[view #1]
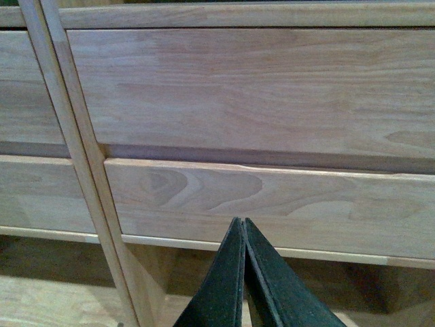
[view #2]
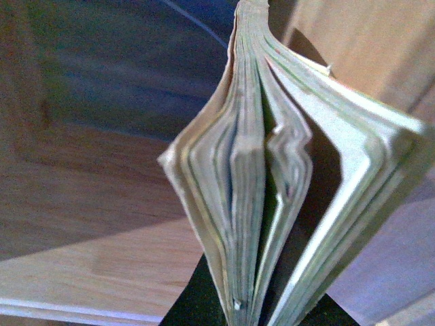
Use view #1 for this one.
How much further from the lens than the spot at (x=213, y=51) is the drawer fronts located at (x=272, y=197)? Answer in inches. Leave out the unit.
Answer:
3.7
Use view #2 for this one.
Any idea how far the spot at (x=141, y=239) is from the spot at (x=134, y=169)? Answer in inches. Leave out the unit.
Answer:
5.3
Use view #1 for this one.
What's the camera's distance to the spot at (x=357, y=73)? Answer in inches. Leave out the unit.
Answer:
10.7
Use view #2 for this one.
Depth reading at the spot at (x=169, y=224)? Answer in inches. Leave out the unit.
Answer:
14.8
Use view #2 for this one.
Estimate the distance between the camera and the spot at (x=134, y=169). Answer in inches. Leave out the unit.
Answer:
17.5
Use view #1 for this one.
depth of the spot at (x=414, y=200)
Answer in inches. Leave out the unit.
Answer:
13.7
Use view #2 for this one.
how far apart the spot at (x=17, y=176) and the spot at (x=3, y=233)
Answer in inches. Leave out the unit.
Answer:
3.9
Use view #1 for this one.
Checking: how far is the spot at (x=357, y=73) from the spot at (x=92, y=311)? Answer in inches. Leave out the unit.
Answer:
30.7
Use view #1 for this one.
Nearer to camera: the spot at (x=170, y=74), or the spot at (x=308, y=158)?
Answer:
spot at (x=170, y=74)
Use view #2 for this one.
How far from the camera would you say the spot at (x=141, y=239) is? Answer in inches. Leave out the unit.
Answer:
13.7
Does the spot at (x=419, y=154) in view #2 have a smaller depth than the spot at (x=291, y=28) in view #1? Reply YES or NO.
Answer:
YES
